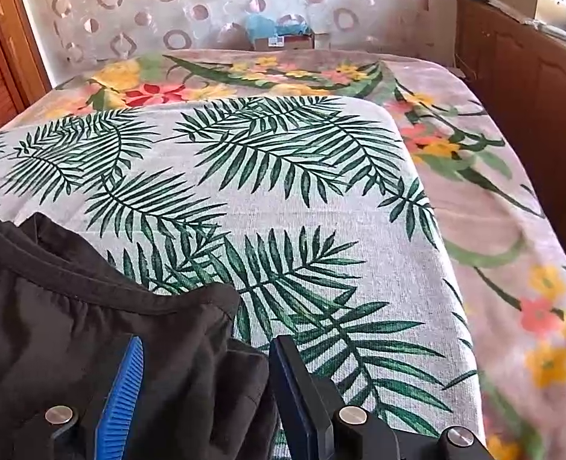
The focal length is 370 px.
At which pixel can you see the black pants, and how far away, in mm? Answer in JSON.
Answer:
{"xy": [64, 322], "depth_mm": 145}

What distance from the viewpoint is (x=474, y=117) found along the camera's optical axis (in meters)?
0.893

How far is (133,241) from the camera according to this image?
22.2cm

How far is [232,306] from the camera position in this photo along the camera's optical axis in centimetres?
16.3

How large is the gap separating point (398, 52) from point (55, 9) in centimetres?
188.6

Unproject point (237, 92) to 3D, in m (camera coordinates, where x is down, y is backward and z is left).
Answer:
(-0.395, -1.024, 0.118)

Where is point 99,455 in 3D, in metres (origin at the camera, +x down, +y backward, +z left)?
(0.047, -0.060, 0.036)

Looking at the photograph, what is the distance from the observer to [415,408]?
0.452 feet

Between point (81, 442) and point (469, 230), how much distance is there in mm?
644

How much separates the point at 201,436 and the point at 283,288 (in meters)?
0.091

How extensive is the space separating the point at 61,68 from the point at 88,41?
0.271 meters

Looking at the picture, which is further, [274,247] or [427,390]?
[274,247]

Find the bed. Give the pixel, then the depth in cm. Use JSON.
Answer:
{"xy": [329, 201], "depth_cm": 24.8}

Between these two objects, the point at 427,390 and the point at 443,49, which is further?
the point at 443,49

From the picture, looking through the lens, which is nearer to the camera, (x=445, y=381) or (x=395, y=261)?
(x=445, y=381)

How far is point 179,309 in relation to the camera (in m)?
0.152

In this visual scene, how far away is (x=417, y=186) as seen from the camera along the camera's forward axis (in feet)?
0.846

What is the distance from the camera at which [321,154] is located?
11.47 inches

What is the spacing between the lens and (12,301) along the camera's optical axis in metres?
0.143
